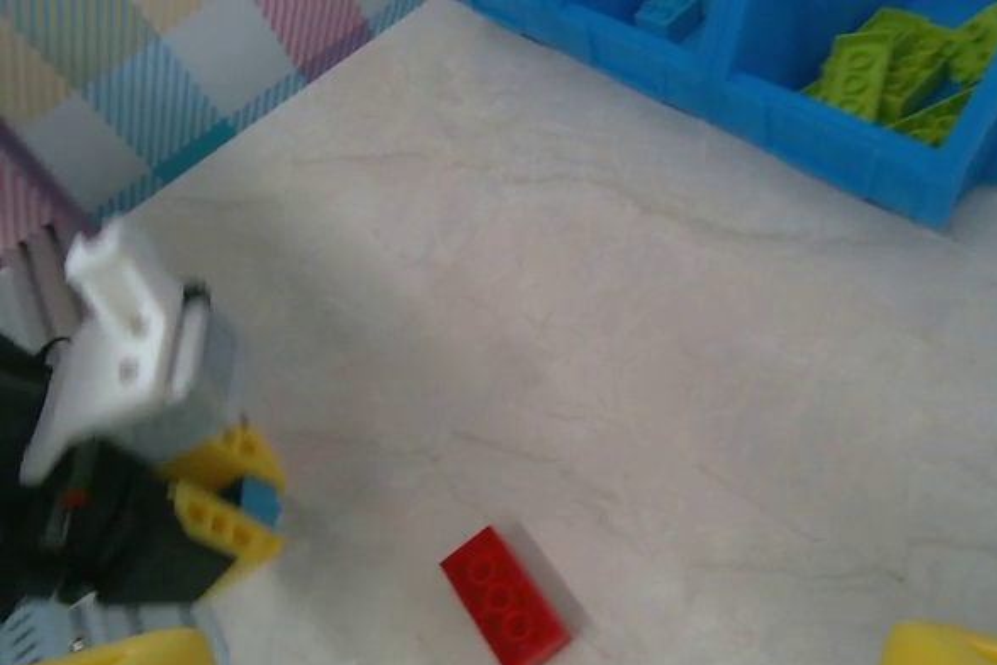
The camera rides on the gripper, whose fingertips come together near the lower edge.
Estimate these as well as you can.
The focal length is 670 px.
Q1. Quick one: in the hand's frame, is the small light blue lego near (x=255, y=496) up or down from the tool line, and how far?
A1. Down by 9.3 cm

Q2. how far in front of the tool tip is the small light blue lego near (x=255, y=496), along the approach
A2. 18.1 cm

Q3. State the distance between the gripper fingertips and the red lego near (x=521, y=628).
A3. 21.4 cm

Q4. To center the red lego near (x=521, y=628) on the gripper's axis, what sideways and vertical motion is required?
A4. Left by 0.8 cm, down by 14.6 cm

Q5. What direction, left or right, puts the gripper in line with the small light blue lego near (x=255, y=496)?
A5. Left

